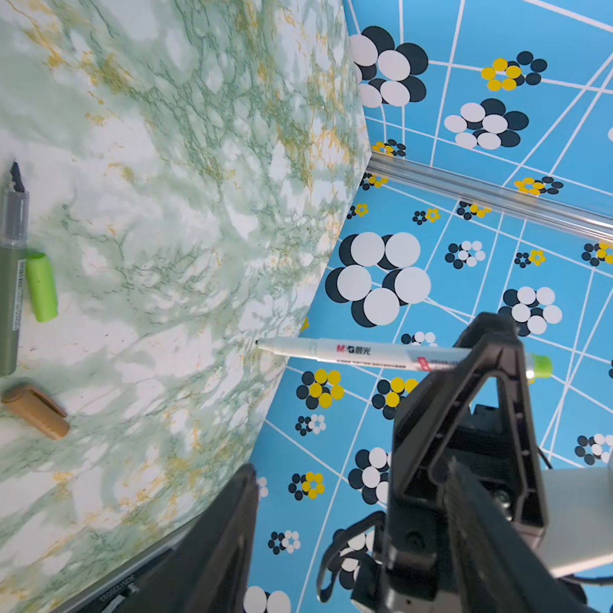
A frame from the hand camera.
**gripper has to go left to reach the light green cap at [42, 288]? Return a boolean.**
true

**Fingertips to the dark green pen: how far, in m?**
0.227 metres

**How far is the light green cap at [42, 288] from me, looking through this camera, in m?**
0.214 metres

